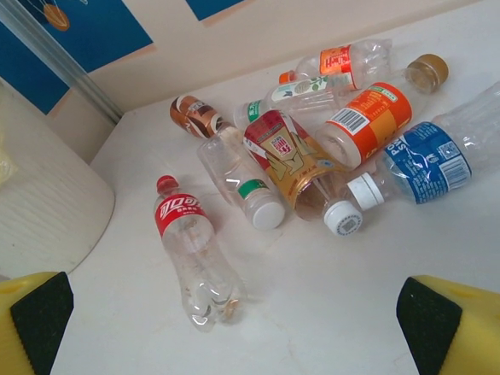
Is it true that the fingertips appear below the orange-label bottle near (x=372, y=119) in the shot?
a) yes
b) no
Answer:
a
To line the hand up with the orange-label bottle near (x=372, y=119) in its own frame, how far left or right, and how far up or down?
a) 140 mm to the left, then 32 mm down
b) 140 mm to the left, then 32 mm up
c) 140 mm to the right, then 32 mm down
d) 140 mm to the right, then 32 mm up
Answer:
c
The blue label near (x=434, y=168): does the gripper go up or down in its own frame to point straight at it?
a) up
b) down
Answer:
b
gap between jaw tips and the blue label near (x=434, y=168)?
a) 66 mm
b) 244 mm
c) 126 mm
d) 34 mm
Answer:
b
